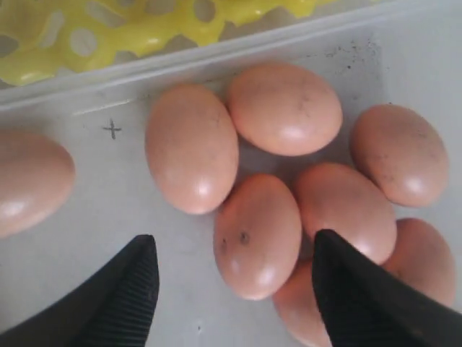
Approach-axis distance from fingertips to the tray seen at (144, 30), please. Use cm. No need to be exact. 6 cm
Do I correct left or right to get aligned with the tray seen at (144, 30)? left
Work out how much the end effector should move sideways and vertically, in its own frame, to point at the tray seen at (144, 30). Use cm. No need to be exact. left 4 cm; up 7 cm
